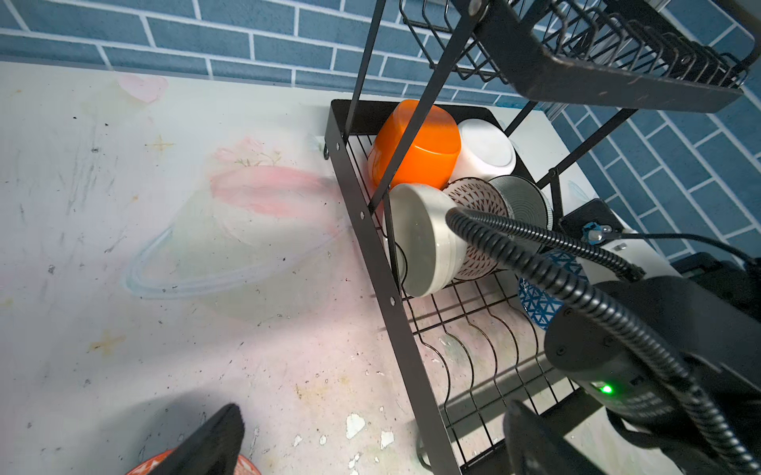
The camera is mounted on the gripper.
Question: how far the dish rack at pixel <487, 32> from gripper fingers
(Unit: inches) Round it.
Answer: 7 inches

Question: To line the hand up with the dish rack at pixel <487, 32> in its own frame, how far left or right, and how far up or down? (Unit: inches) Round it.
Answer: right by 2 inches / up by 5 inches

